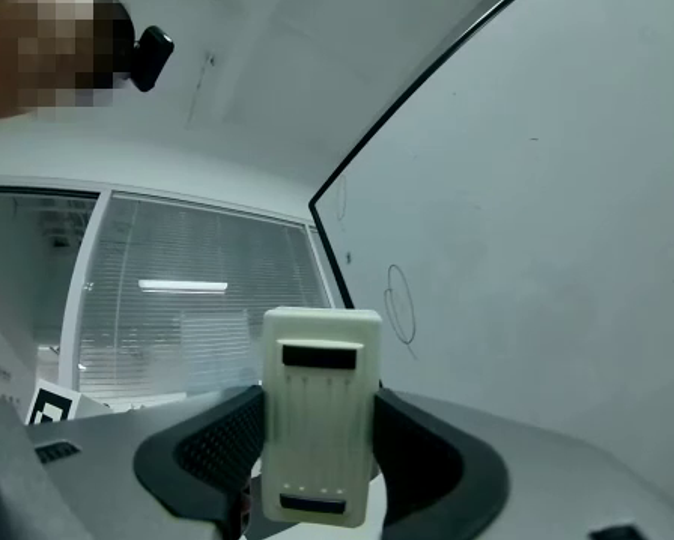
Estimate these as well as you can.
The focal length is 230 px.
Operator: Given the spot at <285, 176> and the spot at <140, 355>, return the one closer to the camera. Answer in a sentence.
Robot: The nearer to the camera, of the spot at <285, 176> and the spot at <140, 355>, is the spot at <140, 355>.
Operator: How far is it from the spot at <285, 176> over to the spot at <182, 194>? Answer in a sentence.
Robot: Between the spot at <285, 176> and the spot at <182, 194>, the distance is 959 millimeters.
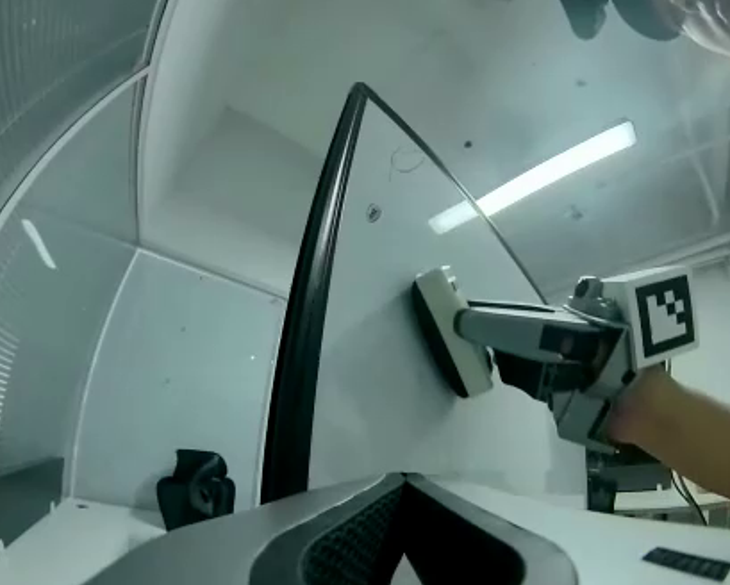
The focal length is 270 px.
Operator: Given the spot at <365, 150> and the spot at <257, 159>, return the one closer to the camera. Answer in a sentence.
Robot: The nearer to the camera, of the spot at <365, 150> and the spot at <257, 159>, is the spot at <365, 150>.
Operator: How far is it from the spot at <365, 150> over to the spot at <290, 393>? Answer in a sentence.
Robot: Between the spot at <365, 150> and the spot at <290, 393>, the distance is 233 millimeters.
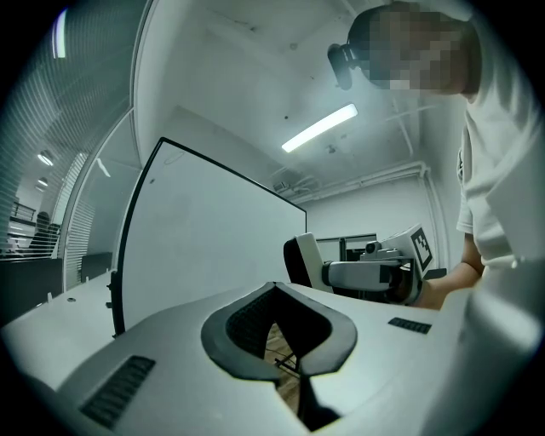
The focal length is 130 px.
Operator: Given the spot at <226, 205> and the spot at <277, 104>, return the one closer to the camera. Answer in a sentence.
Robot: The nearer to the camera, of the spot at <226, 205> and the spot at <277, 104>, is the spot at <226, 205>.
Operator: How far is it from the spot at <341, 225> over to the spot at <261, 176>? Answer in a sentence.
Robot: Between the spot at <341, 225> and the spot at <261, 176>, the distance is 2304 millimeters.
